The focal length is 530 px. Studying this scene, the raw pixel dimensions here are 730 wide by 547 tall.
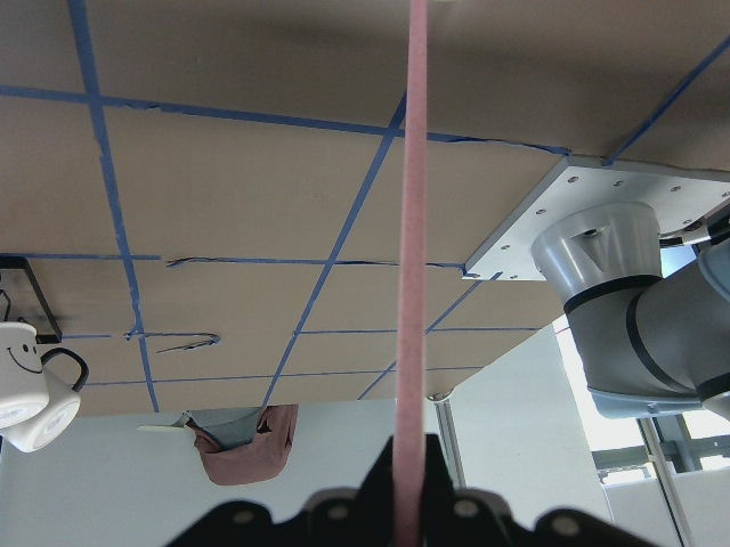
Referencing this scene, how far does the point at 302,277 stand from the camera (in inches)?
27.58

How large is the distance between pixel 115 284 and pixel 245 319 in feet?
0.674

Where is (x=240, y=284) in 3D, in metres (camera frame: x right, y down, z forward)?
(-0.173, 0.019, 0.693)

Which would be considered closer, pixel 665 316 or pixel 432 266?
pixel 665 316

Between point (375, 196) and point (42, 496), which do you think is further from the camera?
point (42, 496)

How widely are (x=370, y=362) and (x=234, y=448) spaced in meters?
1.259

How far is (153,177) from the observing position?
482 mm

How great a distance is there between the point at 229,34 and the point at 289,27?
0.041 m

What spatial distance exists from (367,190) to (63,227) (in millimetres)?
309

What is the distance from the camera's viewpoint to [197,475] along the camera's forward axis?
6.959 feet

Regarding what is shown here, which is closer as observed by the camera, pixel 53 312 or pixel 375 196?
pixel 375 196

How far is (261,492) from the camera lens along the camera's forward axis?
2065mm

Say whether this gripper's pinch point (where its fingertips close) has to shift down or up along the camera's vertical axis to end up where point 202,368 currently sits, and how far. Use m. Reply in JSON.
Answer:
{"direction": "down", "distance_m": 0.123}

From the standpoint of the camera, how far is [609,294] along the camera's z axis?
0.589m

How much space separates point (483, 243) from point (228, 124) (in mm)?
369

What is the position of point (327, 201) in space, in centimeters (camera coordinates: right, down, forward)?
(-4.6, -7.2, 55.3)

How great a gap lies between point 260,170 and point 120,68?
0.150 meters

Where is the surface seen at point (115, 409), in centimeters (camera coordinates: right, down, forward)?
(-55.3, 30.2, 113.8)

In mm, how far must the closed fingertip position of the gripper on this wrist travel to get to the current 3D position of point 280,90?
333

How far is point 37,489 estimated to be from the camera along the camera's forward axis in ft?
6.604

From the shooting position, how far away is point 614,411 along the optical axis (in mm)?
571

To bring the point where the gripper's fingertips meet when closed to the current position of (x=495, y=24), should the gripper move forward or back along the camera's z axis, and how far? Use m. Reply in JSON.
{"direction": "forward", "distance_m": 0.224}

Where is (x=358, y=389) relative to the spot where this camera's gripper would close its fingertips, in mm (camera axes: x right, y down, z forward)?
(-42, 226, 1104)

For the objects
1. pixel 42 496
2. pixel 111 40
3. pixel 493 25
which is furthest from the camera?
pixel 42 496

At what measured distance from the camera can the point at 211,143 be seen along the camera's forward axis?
17.81 inches

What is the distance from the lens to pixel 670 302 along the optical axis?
1.672 ft

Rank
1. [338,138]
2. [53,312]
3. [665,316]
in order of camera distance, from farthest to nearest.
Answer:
[53,312], [665,316], [338,138]
